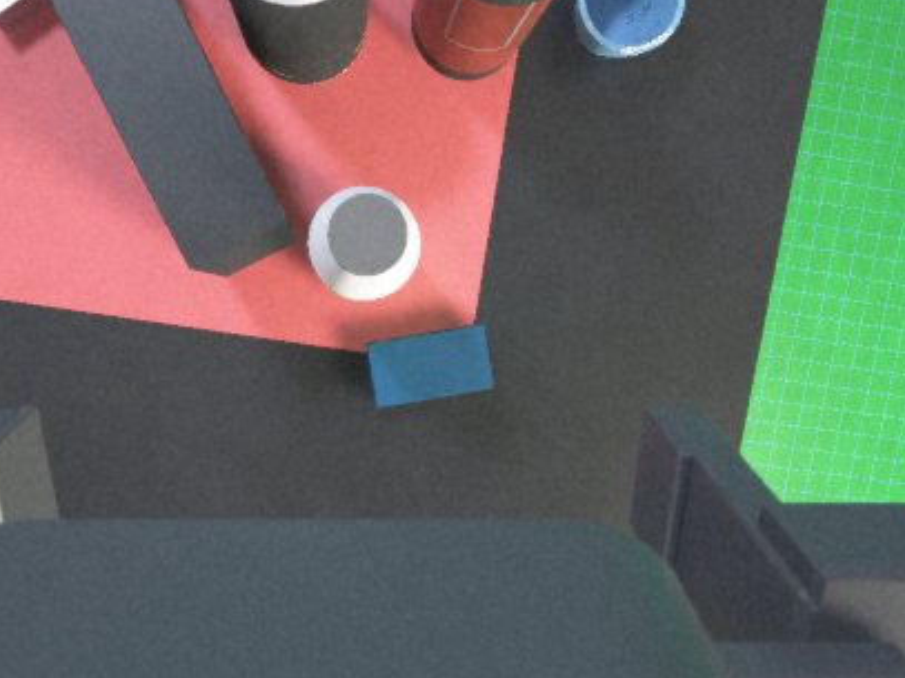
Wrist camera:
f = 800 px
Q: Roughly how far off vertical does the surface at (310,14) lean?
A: Around 0 degrees.
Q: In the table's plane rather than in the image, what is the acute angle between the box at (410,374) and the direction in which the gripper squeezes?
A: Around 9 degrees.
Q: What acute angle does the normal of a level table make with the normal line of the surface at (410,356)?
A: Around 0 degrees.
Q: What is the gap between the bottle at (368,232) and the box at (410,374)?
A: Around 0.023 meters.
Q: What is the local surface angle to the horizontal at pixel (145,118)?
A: Around 0 degrees.
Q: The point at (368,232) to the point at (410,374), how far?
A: Around 0.148 meters.
